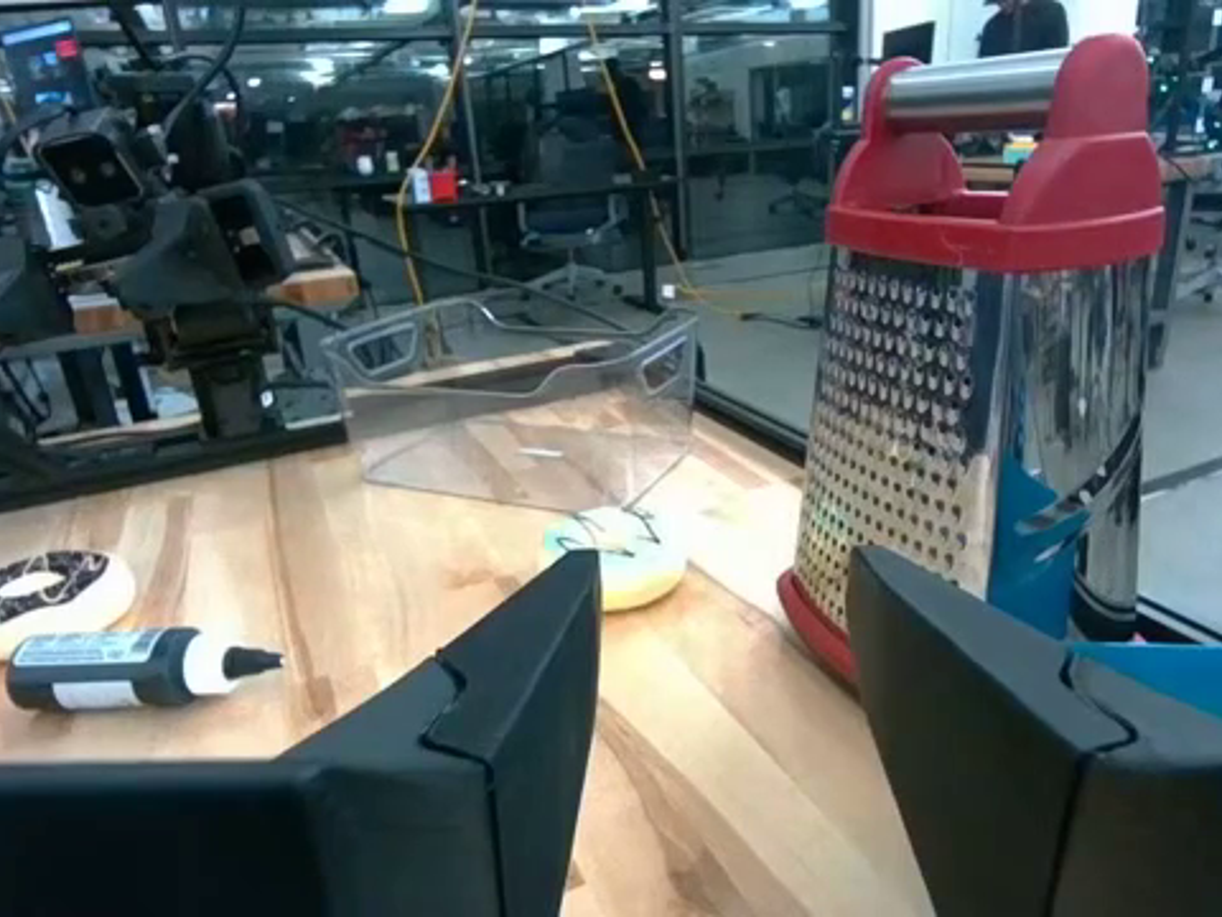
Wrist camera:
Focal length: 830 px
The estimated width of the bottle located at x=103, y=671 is 0.033 m.
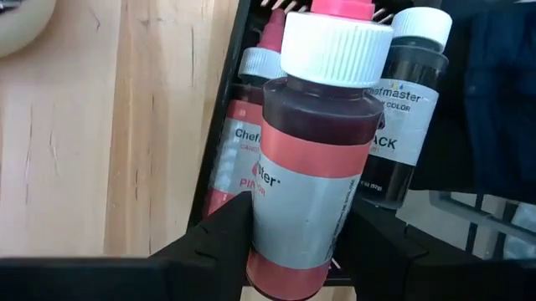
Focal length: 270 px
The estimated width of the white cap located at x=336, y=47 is 0.014 m.
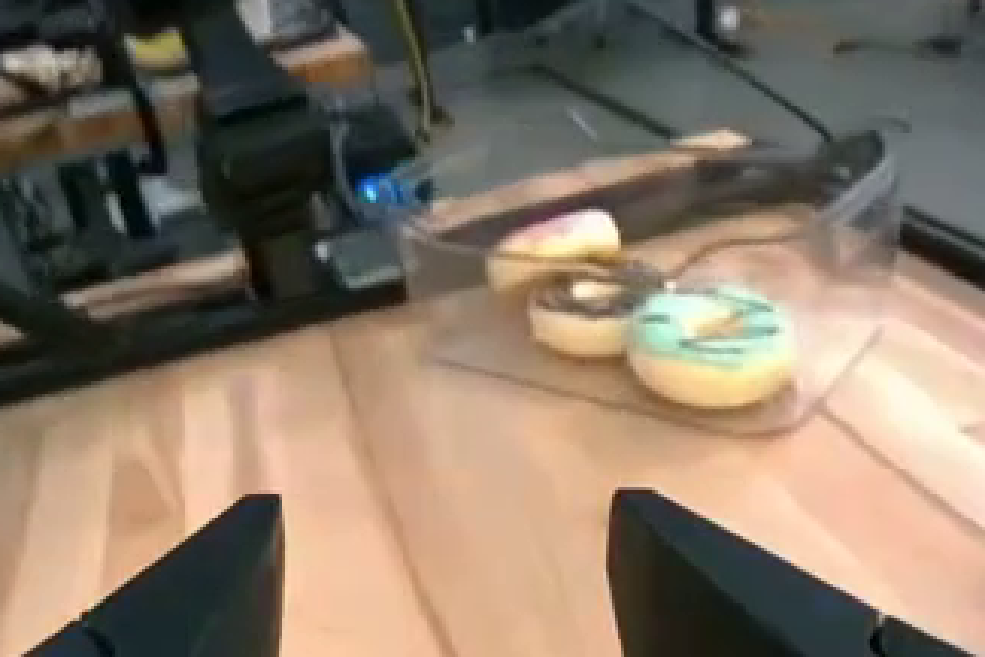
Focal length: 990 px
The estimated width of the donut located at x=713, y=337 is 0.079 m.
